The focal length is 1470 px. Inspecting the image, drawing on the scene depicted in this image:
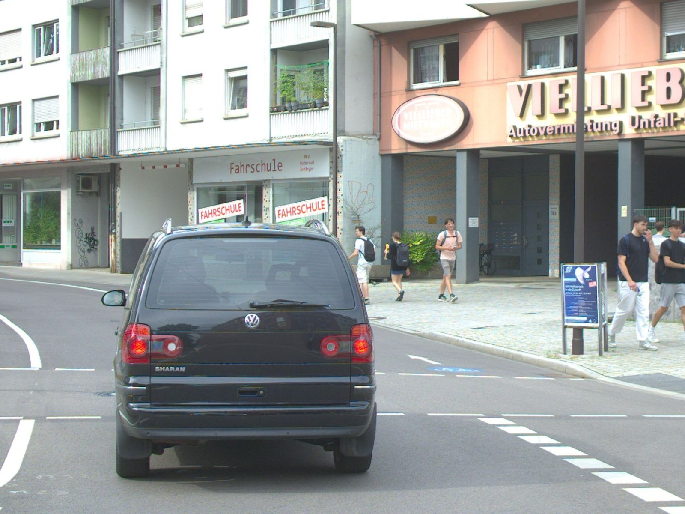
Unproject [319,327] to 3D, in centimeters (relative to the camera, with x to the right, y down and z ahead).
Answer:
(-14, 43, 906)

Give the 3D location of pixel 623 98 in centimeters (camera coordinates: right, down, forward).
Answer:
(665, -371, 3458)

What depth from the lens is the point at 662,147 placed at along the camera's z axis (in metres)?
37.7

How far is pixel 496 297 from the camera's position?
34045 millimetres

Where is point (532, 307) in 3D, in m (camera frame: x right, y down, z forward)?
(4.01, 1.05, 30.90)

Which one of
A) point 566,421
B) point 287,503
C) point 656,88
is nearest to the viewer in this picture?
point 287,503

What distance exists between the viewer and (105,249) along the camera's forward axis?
2113 inches

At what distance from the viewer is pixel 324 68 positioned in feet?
143

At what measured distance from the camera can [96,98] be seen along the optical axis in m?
53.4

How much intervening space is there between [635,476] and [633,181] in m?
32.8

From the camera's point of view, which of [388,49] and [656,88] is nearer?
[656,88]

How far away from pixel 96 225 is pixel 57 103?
5211 millimetres

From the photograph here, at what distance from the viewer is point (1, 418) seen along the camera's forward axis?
44.2ft

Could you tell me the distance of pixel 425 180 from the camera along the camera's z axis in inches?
1663

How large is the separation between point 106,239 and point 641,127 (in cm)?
2510

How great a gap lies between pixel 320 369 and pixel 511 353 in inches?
517

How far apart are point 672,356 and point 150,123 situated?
110ft

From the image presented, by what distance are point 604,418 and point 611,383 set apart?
394 centimetres

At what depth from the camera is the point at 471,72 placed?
127 feet

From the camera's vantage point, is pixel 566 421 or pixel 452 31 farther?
pixel 452 31

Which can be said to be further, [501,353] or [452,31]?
[452,31]

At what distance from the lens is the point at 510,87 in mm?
37584

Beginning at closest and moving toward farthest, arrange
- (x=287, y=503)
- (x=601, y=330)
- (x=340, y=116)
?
1. (x=287, y=503)
2. (x=601, y=330)
3. (x=340, y=116)
